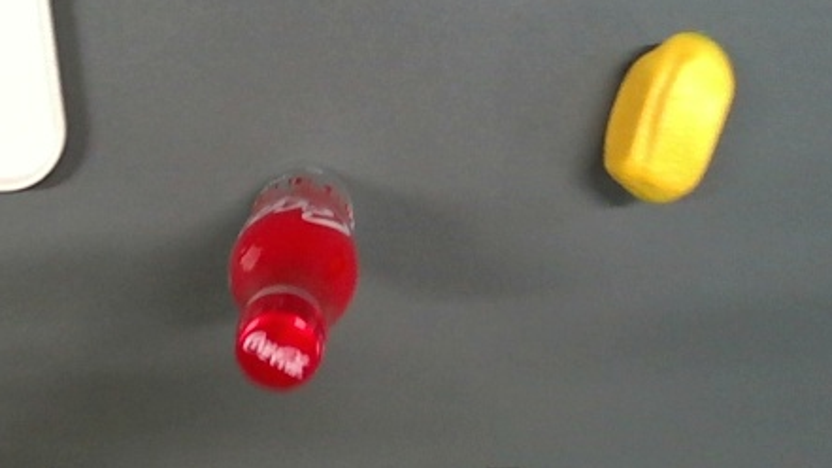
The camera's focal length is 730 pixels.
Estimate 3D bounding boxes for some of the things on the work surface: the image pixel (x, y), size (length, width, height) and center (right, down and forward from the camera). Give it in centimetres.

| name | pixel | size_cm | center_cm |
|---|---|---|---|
| red coca-cola bottle | [293, 265] | [4.6, 4.0, 18.3] | [-5.0, 0.4, 29.9] |
| yellow plastic object | [668, 114] | [7.8, 4.1, 4.5] | [11.9, -5.9, 37.9] |

